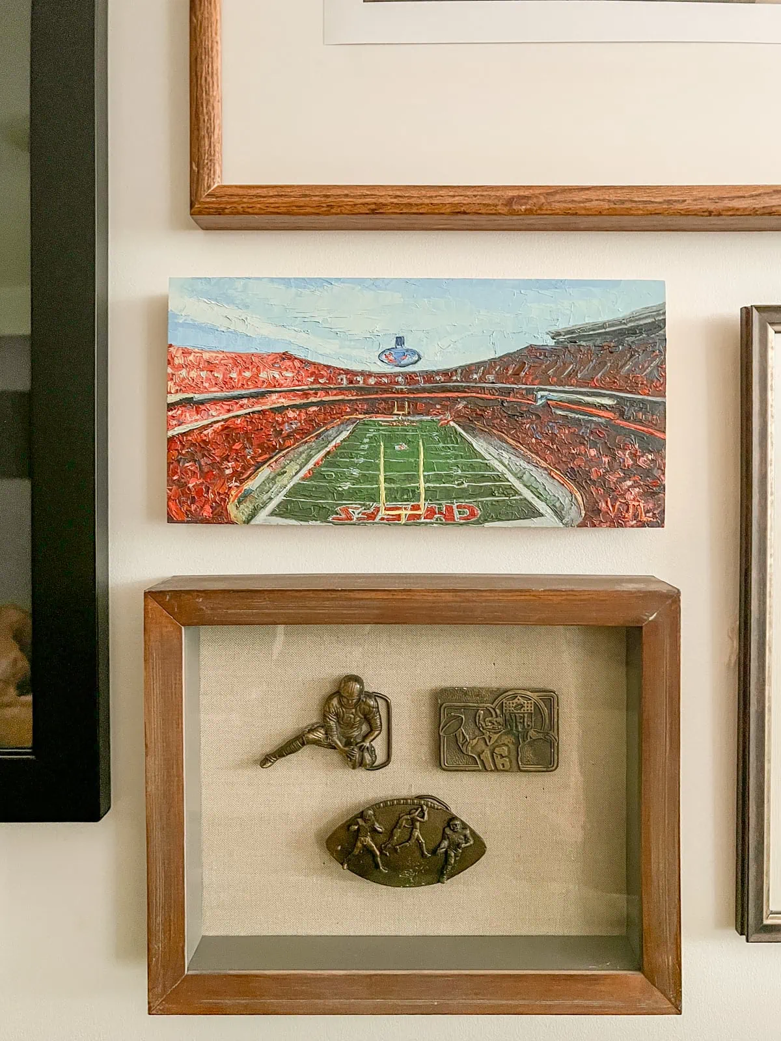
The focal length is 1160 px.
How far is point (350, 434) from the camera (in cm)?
69.8
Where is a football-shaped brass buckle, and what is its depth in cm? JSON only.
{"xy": [405, 843], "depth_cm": 69.8}
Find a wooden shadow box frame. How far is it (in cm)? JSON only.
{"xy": [407, 958], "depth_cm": 69.1}
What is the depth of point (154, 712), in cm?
67.1
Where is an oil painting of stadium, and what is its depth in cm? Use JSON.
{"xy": [418, 403], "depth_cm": 69.7}
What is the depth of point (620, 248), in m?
0.711
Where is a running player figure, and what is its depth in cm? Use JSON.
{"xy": [341, 727], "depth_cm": 69.8}
